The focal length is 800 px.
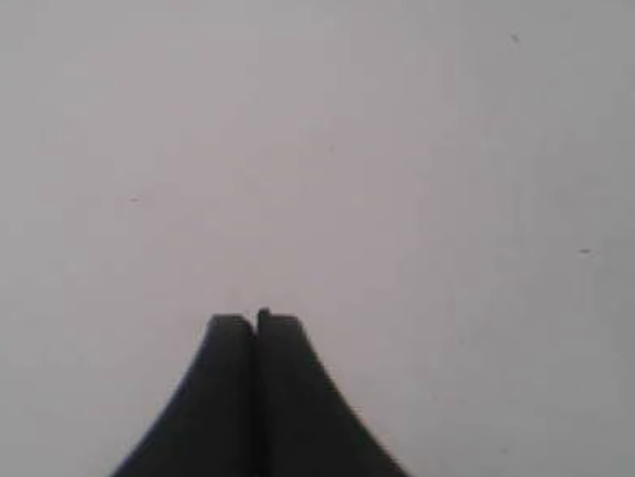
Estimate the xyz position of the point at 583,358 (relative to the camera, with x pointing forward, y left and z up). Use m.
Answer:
(0.277, -0.085, -0.038)

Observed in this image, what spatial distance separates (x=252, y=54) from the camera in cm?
39.7

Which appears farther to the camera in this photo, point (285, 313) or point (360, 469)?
point (285, 313)

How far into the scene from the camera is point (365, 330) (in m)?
0.28

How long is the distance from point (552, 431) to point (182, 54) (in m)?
0.25

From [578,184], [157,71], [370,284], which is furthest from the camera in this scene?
[157,71]

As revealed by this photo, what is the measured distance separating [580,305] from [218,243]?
0.427ft

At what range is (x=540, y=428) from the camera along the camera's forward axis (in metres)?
0.26

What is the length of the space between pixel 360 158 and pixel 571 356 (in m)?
0.12

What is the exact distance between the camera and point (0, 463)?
24.7 centimetres

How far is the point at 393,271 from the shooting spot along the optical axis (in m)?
0.30

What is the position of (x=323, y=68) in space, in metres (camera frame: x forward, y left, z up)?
(0.389, -0.003, 0.083)

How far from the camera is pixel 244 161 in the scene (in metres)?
0.34

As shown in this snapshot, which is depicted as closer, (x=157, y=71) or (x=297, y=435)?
(x=297, y=435)

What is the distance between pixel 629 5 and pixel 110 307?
306 millimetres

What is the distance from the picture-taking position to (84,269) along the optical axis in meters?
0.30

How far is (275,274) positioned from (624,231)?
0.428 ft

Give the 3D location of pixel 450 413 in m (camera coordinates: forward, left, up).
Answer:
(0.262, -0.041, -0.053)

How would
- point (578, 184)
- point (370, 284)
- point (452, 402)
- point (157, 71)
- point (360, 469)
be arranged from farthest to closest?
point (157, 71), point (578, 184), point (370, 284), point (452, 402), point (360, 469)

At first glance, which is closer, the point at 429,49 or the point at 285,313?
the point at 285,313

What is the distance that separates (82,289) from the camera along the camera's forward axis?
293 mm

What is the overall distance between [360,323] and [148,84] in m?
0.17

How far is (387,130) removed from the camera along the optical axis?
356 millimetres
